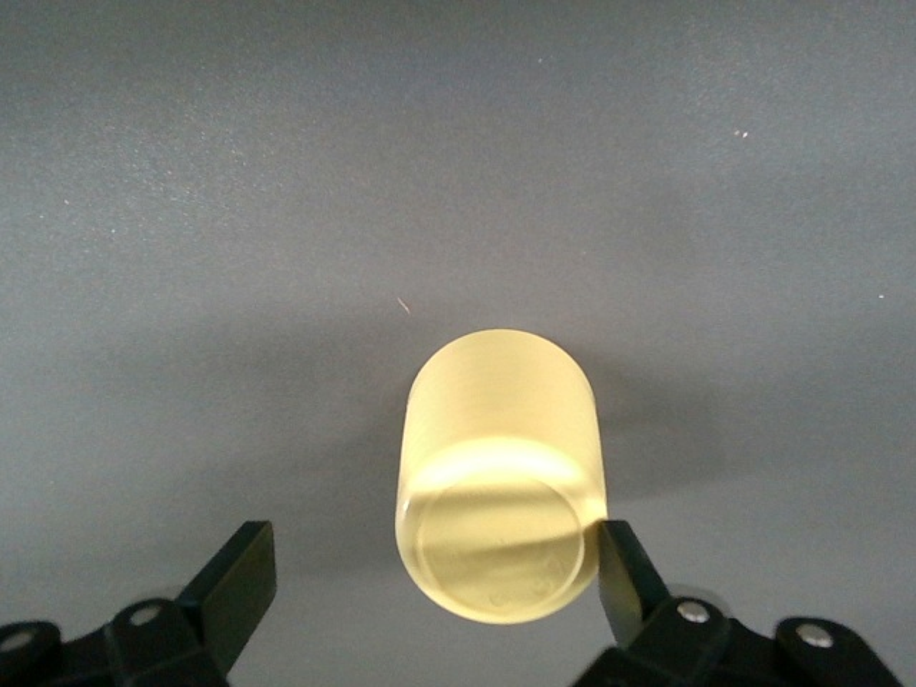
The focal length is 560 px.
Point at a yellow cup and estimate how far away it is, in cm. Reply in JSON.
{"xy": [501, 483], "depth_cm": 13.8}
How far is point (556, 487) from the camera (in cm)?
13.7
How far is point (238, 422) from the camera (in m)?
0.226
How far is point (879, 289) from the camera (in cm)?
20.5
